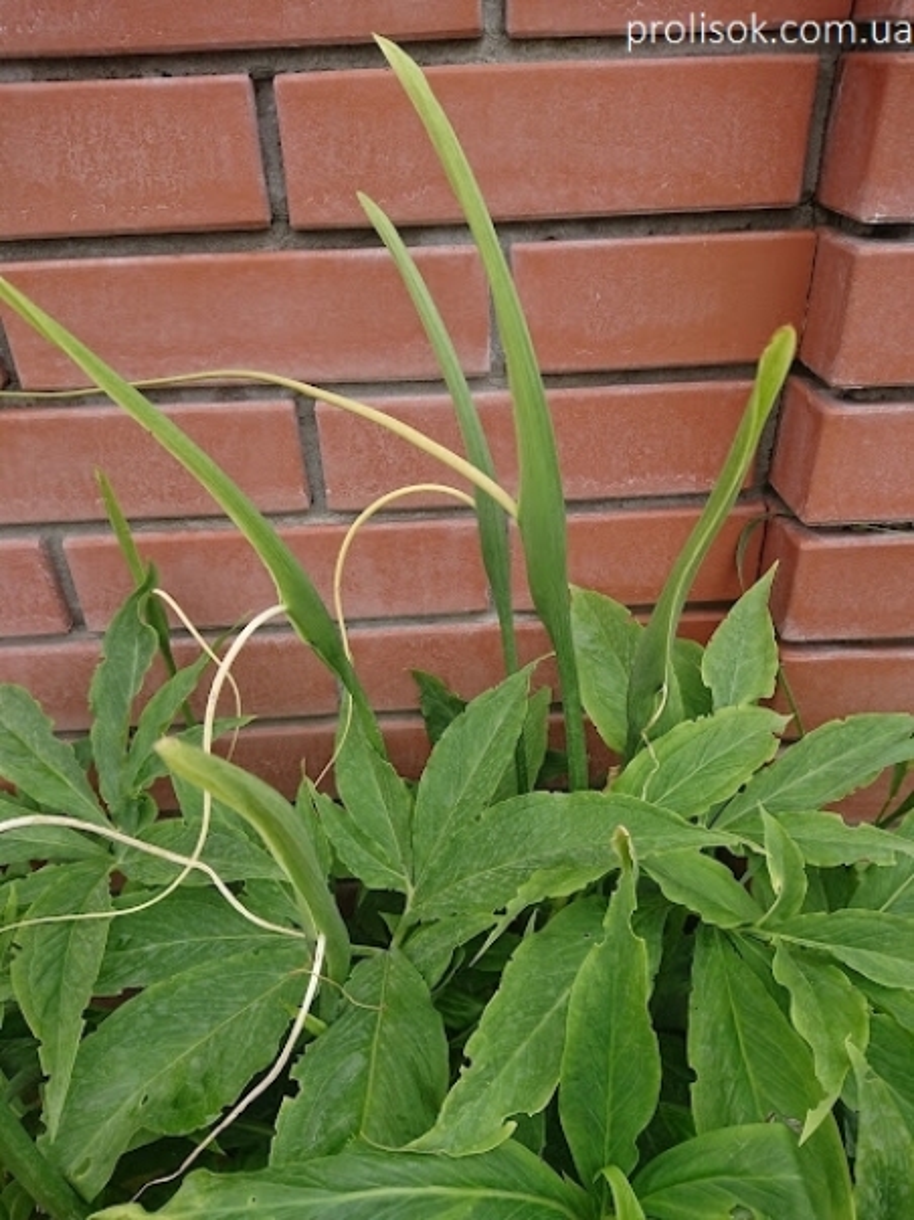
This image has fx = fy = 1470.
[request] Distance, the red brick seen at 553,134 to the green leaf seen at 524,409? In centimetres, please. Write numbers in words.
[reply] Twenty-four centimetres.
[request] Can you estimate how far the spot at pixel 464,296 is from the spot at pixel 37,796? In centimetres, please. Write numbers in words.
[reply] Thirty-three centimetres.
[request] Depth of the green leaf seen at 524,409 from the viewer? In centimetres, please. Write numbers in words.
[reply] Fifty-four centimetres.
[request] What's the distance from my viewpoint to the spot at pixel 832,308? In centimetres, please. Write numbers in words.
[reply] Seventy-four centimetres.
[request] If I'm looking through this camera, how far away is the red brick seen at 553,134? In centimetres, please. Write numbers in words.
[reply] Seventy-two centimetres.
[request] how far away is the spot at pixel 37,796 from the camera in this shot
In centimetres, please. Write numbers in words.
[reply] Seventy-three centimetres.
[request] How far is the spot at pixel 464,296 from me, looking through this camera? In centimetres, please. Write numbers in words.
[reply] Seventy-six centimetres.
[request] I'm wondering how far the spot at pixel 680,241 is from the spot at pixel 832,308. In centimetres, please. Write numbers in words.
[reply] Eight centimetres.
